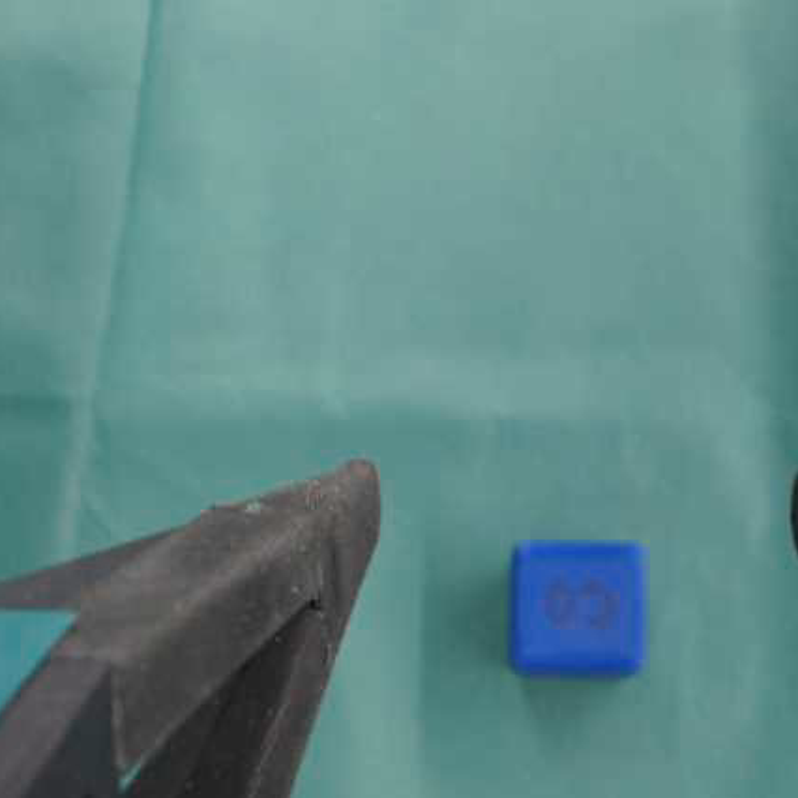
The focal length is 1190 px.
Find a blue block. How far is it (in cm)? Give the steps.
Pixel: (581, 607)
Edges: (508, 609), (647, 609)
Apparent span = 647 - 508 = 139 px
Physical span ≈ 4.1 cm
Depth = focal length × physical span / apparent span = 1190 × 4.1 / 139 = 35.1 cm
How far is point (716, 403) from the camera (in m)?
0.408
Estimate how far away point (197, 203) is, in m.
0.417
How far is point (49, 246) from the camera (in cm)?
41.1
